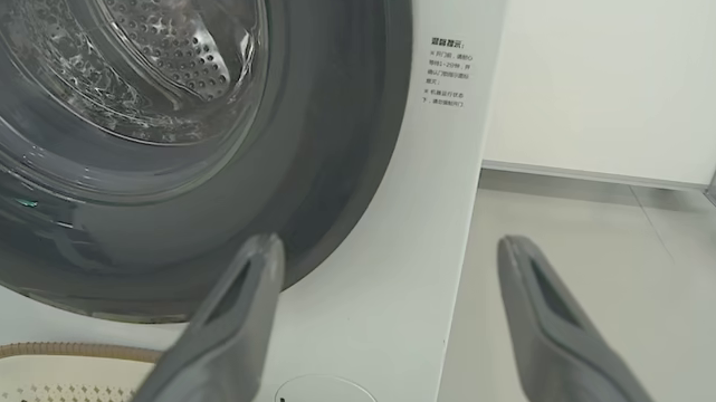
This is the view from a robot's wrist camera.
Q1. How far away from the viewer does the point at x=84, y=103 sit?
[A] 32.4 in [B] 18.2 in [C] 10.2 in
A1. B

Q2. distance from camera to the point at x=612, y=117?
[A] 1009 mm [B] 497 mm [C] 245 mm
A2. A

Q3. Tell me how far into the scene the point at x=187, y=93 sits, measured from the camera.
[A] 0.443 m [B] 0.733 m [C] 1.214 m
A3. A

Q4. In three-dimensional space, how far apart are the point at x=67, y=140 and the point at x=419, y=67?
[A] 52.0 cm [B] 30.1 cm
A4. B

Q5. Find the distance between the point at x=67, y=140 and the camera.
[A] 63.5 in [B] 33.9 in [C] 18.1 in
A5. C

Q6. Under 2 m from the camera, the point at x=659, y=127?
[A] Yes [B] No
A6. A

